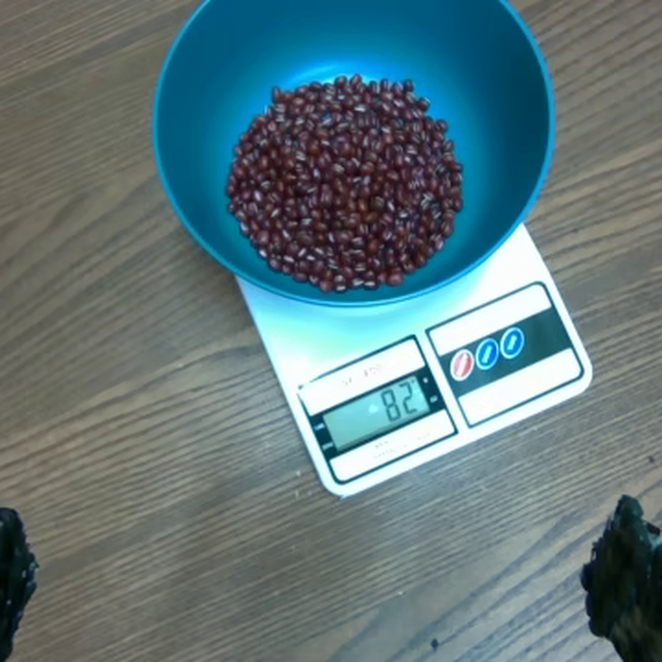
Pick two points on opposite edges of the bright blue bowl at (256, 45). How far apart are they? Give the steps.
Real size ≈ 16.4 cm
Edges: (155, 152), (550, 152)
Size in the image = 550 − 155 = 395 px
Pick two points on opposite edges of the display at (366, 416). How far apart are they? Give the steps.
Real size ≈ 5.1 cm
Edges: (330, 432), (422, 393)
Size in the image = √((422 − 330)² + (432 − 393)²) = 100 px
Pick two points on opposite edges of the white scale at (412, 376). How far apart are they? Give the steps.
Real size ≈ 15.2 cm
Edges: (285, 391), (552, 281)
Size in the image = √((552 − 285)² + (391 − 281)²) = 289 px
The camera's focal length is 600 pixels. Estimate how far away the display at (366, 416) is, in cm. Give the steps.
Distance = focal length × real size ÷ size in the image = 600 × 5.1 ÷ 100 = 30.6 cm
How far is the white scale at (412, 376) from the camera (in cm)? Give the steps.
Distance = focal length × real size ÷ size in the image = 600 × 15.2 ÷ 289 = 31.6 cm
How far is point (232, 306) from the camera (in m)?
0.340
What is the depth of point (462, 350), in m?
0.311
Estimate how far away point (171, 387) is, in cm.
33.3
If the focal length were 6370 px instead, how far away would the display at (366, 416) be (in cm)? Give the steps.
Distance = focal length × real size ÷ size in the image = 6370 × 5.1 ÷ 100 = 324.9 cm
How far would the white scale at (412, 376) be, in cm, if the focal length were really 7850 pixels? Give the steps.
Distance = focal length × real size ÷ size in the image = 7850 × 15.2 ÷ 289 = 412.9 cm
